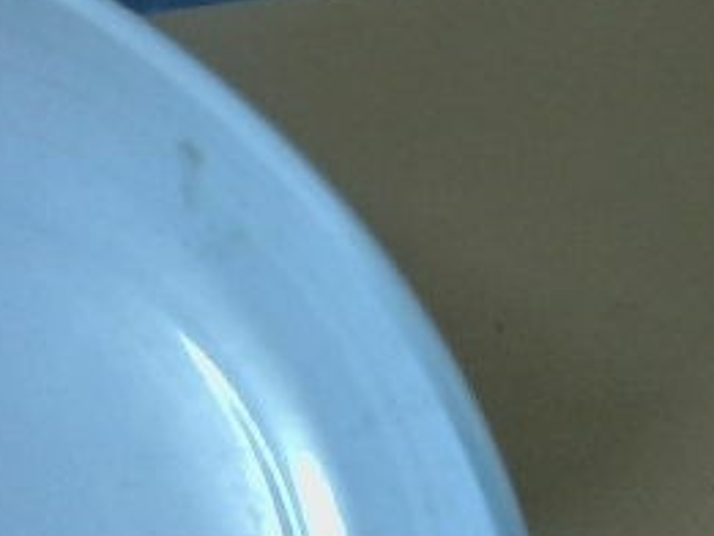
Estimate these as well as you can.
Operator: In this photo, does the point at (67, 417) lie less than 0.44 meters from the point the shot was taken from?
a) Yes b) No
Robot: a)
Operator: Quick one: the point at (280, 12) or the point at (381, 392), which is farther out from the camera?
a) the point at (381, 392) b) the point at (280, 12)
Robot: b)
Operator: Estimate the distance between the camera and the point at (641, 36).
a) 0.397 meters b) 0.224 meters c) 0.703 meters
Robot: b)
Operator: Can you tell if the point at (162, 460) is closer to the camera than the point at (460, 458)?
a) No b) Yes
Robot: a)
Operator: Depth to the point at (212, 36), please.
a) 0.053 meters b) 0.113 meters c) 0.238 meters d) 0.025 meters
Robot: c)
